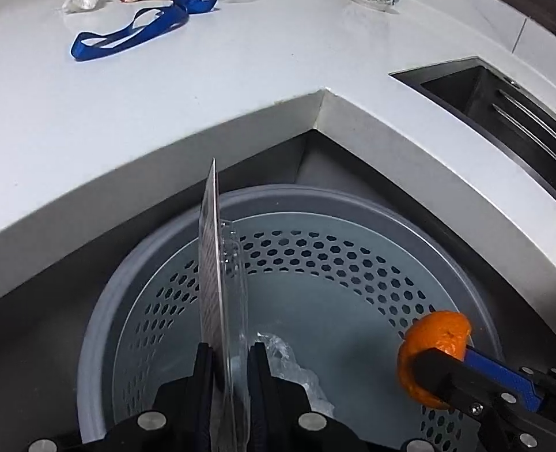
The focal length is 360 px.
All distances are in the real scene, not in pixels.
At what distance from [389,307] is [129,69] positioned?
28.0 centimetres

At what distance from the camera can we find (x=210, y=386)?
0.097 metres

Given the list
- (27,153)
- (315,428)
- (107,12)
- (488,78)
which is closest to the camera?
(315,428)

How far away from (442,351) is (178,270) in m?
0.171

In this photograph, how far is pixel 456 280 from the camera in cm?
23.5

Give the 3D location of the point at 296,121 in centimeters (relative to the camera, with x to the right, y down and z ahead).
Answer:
(1.4, -7.3, 23.8)

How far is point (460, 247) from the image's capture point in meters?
0.237

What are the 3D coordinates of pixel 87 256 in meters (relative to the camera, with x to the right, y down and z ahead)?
(-0.103, 0.015, 0.173)

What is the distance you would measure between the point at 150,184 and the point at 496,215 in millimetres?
205

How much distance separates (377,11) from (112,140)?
615 millimetres

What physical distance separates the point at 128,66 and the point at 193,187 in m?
0.106

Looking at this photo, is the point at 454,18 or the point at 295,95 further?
the point at 454,18

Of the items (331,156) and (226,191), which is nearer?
(226,191)

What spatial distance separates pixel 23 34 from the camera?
26.7cm

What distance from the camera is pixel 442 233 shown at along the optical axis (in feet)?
0.799

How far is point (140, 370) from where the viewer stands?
21.5 cm

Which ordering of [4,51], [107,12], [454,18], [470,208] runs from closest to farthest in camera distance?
[470,208] → [4,51] → [107,12] → [454,18]

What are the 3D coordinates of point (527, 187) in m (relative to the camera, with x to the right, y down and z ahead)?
(0.197, -0.036, 0.226)

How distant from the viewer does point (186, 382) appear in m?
0.093

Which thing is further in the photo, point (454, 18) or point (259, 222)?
point (454, 18)

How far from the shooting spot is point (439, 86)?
358 millimetres

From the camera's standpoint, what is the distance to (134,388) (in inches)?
7.78

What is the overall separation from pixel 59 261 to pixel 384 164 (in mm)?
213
